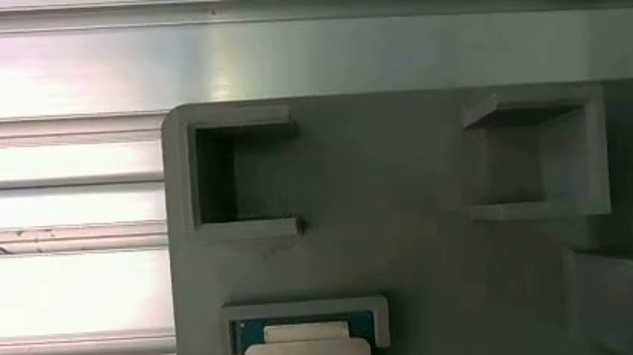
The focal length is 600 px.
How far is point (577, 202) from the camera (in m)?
0.179
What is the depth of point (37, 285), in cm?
21.6
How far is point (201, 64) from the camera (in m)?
0.216
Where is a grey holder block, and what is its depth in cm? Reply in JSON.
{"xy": [544, 134], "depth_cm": 20.7}
